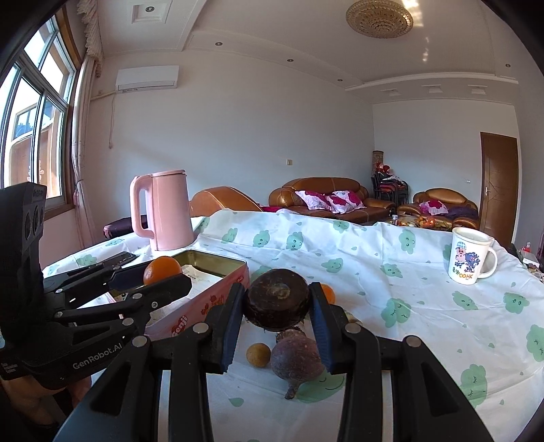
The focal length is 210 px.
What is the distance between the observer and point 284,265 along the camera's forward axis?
41.9 cm

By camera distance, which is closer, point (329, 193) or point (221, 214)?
point (221, 214)

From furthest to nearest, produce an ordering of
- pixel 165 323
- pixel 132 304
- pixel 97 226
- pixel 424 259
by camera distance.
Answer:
1. pixel 97 226
2. pixel 424 259
3. pixel 165 323
4. pixel 132 304

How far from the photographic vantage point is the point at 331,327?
0.260 feet

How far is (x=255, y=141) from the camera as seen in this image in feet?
8.930

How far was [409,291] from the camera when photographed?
0.291m

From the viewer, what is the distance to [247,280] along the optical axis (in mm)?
324

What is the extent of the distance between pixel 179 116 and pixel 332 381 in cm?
279.2

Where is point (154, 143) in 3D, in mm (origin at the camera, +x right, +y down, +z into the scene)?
(-1424, -1082, 2016)

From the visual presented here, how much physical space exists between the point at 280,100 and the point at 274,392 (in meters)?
3.435

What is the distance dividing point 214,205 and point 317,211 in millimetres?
1383

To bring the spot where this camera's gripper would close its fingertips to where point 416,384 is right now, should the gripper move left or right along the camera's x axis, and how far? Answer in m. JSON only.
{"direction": "right", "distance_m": 0.044}

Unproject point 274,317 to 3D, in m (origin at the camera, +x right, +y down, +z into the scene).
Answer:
(0.000, 0.042, 0.099)

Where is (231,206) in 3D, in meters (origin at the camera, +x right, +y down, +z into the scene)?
(-0.306, -0.196, 1.463)

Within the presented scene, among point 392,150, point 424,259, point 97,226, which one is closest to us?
point 424,259

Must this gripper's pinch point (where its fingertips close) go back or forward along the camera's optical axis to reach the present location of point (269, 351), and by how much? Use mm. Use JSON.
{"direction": "forward", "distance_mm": 60}

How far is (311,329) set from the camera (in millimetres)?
239

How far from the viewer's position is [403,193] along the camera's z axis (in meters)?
3.645

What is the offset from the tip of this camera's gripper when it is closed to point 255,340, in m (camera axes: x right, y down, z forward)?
(-0.023, 0.088, 0.092)

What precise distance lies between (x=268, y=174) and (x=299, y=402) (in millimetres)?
2981

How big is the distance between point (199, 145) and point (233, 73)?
1.207 metres

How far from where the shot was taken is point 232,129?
8.217 ft

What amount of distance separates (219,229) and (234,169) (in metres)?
2.248

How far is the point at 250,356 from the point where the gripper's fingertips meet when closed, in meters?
0.103

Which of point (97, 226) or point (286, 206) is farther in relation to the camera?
point (286, 206)

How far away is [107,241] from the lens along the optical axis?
48.3 cm

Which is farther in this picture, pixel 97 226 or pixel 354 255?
pixel 97 226
